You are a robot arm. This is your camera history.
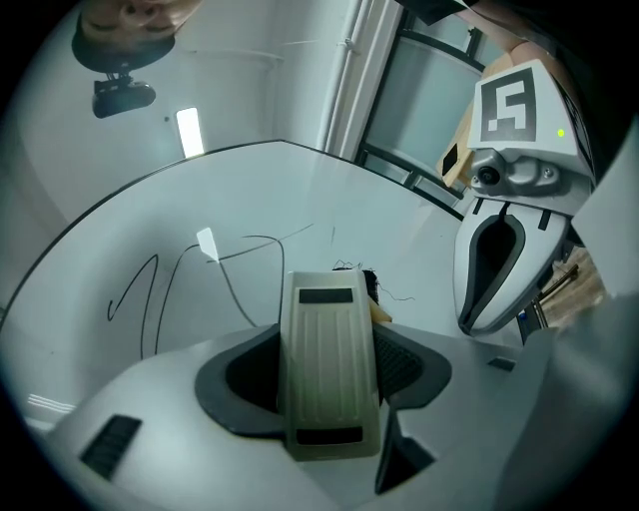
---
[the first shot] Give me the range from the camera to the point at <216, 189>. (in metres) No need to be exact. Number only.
0.20
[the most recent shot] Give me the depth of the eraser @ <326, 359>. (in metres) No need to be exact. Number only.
0.06
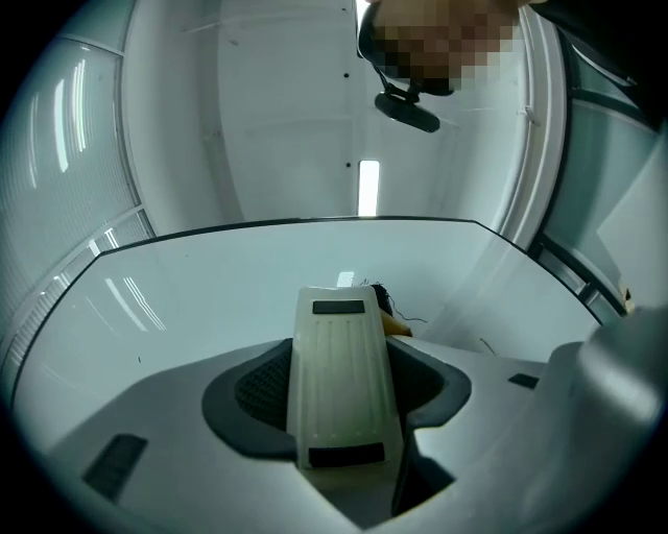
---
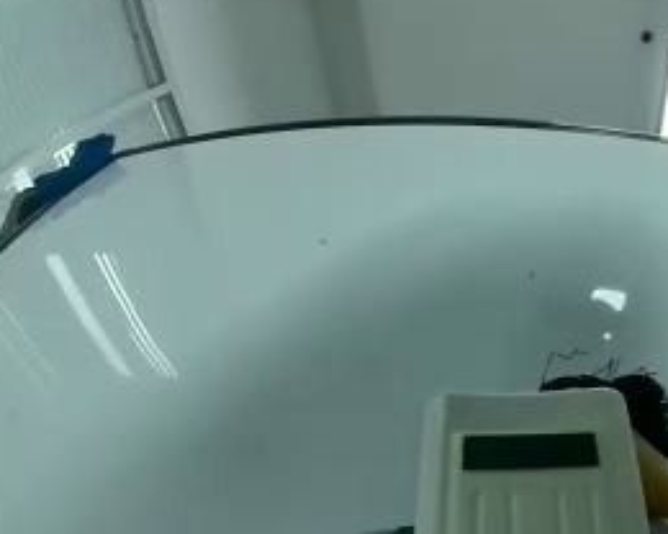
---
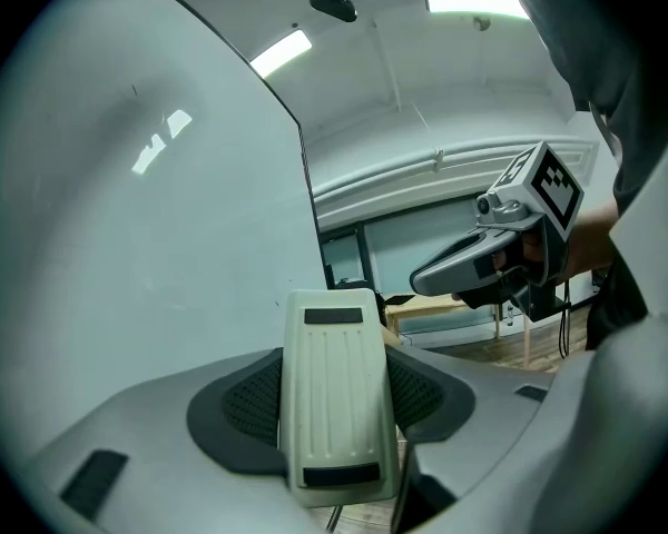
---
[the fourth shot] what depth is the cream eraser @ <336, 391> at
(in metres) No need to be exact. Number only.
0.06
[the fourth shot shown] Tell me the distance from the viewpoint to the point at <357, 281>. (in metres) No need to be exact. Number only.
2.52
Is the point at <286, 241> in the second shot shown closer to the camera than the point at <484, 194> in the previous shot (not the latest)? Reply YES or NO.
YES.
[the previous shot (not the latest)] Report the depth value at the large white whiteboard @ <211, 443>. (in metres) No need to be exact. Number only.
0.14
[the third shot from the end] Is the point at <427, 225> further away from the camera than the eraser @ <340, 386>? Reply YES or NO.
YES.
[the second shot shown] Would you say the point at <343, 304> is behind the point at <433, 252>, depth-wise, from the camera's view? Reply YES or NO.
NO.
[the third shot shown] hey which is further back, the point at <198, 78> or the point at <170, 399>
point at <198, 78>
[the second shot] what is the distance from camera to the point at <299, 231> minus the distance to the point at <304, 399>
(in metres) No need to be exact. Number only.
0.18
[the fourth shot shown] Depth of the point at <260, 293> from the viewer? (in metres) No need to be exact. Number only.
0.25
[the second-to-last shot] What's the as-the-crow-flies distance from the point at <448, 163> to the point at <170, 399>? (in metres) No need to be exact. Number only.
0.25
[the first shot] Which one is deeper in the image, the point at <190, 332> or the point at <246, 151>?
point at <246, 151>
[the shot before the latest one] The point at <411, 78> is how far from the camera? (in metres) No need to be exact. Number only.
1.77
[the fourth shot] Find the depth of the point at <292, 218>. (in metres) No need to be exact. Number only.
0.39
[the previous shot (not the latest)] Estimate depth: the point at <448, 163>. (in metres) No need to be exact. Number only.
0.31
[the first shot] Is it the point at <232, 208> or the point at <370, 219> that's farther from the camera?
point at <370, 219>
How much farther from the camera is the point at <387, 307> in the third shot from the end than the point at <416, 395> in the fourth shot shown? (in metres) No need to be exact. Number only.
0.05
